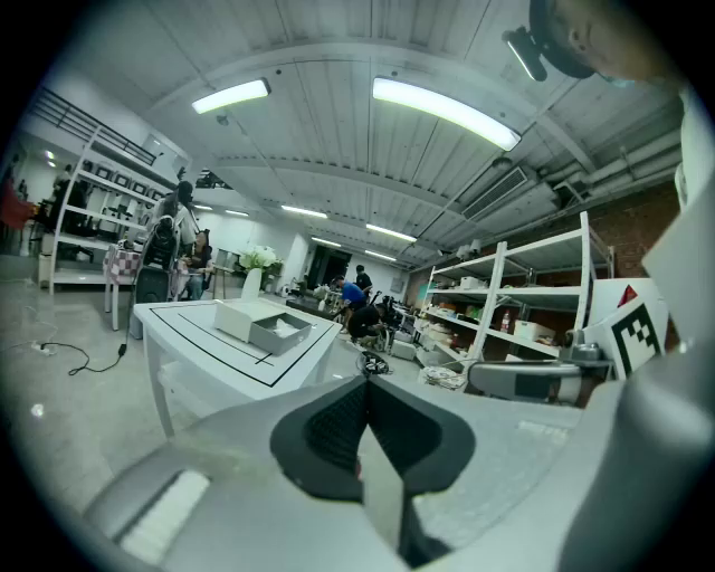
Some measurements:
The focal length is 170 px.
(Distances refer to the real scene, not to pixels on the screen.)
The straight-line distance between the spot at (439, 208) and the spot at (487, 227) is 2.9 feet.
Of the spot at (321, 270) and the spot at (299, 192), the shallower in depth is the spot at (299, 192).
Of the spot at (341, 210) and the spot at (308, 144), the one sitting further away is the spot at (341, 210).
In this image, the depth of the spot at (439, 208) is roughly 7.9 feet.
